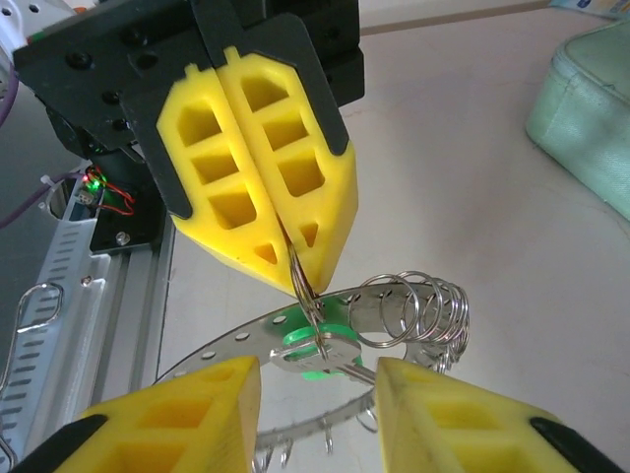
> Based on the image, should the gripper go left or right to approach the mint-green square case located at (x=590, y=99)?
Right.
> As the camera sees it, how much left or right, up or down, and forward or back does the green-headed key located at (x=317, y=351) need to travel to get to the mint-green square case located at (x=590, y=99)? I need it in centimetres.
Right: 24.2 cm; up: 15.4 cm; forward: 22.3 cm.
